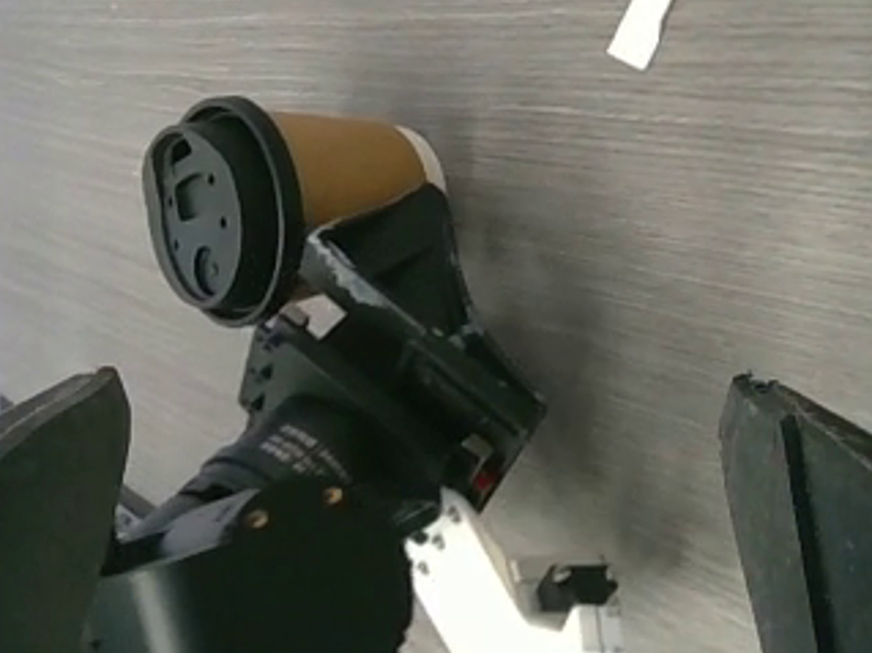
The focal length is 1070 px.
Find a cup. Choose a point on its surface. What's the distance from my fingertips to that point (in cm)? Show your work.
Where the fingertips would meet: pixel (424, 398), depth ≈ 14.9 cm
Cup: pixel (241, 176), depth ≈ 37.3 cm
Forward = object depth - fingertip depth = 37.3 - 14.9 = 22.4 cm
Right of the fingertips ≈ -6.8 cm
Down from the fingertips ≈ -5.0 cm
Total distance = √(forward² + right² + down²) = √(22.4² + (-6.8)² + (-5.0)²) = 23.9 cm
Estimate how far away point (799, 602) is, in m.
0.120
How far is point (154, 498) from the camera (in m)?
0.696
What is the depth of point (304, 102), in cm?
51.8
